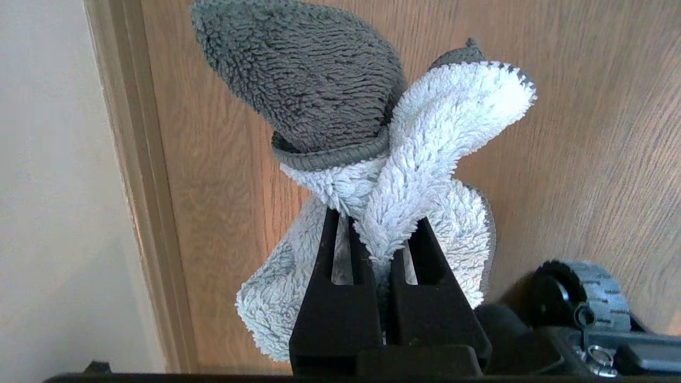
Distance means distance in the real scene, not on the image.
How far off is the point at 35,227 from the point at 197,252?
0.253m

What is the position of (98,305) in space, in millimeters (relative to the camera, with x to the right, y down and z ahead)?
(-274, 122, 392)

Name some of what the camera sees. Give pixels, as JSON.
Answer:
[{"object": "cloth", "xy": [404, 143]}]

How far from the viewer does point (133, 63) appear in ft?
1.278

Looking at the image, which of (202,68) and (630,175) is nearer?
(202,68)

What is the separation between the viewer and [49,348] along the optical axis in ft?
1.091

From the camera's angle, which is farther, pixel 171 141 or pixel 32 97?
pixel 171 141

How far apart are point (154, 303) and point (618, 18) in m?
0.695

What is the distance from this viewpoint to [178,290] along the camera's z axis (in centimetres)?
54.5

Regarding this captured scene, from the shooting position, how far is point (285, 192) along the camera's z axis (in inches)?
19.65

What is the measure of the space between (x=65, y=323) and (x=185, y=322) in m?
0.249

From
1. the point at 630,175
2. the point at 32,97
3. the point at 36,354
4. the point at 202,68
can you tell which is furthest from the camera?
the point at 630,175

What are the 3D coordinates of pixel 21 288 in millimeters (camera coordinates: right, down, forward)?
(-270, 77, 293)

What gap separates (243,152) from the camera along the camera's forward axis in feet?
1.548

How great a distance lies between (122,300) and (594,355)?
1.774 ft

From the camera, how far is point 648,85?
0.428 meters

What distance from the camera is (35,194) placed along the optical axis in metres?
0.296

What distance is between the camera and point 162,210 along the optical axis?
475 mm
